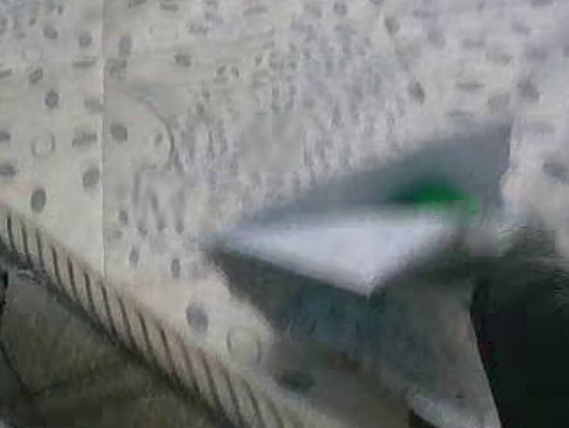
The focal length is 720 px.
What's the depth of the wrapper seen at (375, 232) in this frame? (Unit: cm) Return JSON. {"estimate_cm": 12.7}
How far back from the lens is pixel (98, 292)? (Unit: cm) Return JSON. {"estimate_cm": 17.3}
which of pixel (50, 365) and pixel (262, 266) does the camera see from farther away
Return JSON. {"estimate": "pixel (50, 365)"}
